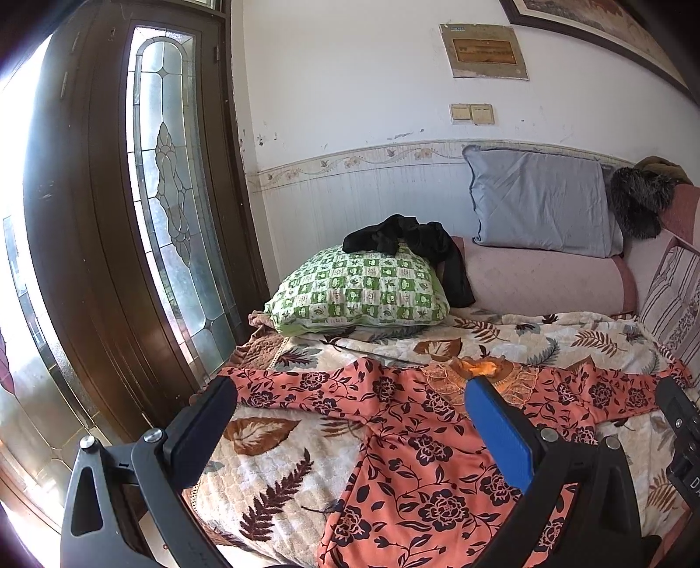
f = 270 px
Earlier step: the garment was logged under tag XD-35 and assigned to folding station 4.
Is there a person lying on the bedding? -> No, nobody is there.
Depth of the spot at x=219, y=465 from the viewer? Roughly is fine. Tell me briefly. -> 15 inches.
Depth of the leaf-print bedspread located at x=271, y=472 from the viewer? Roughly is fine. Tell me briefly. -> Approximately 15 inches.
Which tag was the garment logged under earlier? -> The garment was logged under tag XD-35.
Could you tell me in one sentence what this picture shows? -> A robot gripper is in front of an orange garment with dark flowers, spread out on a leaf-patterned cover, with cushions and a white wall behind and a dark-framed glass door to the left.
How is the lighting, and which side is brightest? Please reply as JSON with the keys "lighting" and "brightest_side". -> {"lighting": "daylight coming through glass", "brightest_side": "left"}
